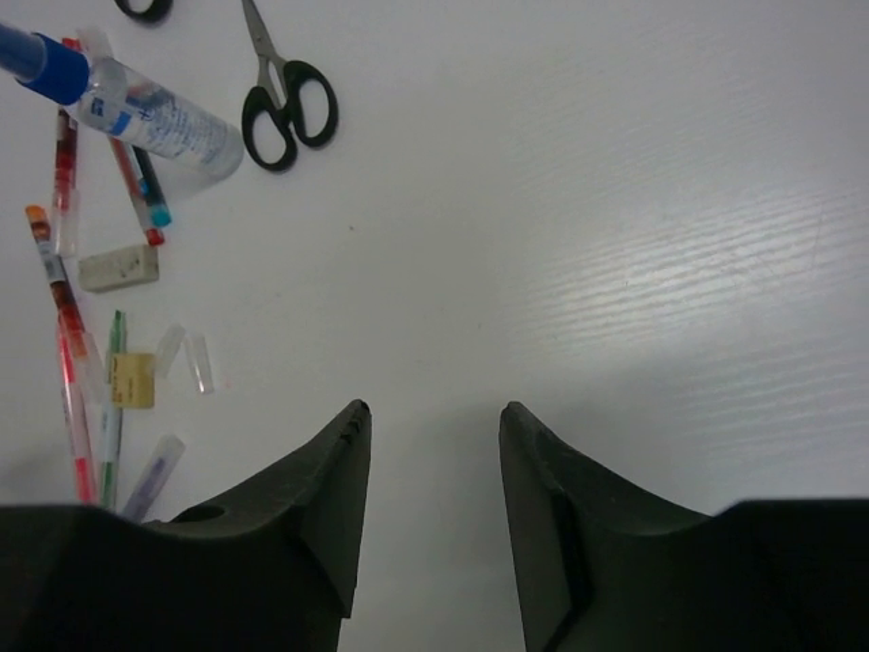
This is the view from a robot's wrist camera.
Viewed in portrait after a clockwise quarter-turn, does the eraser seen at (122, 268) lie toward the bottom or top?
Answer: top
Where should a robot be, right or left of the eraser, to pull it away from the side edge of the picture it's nearest?
Answer: right
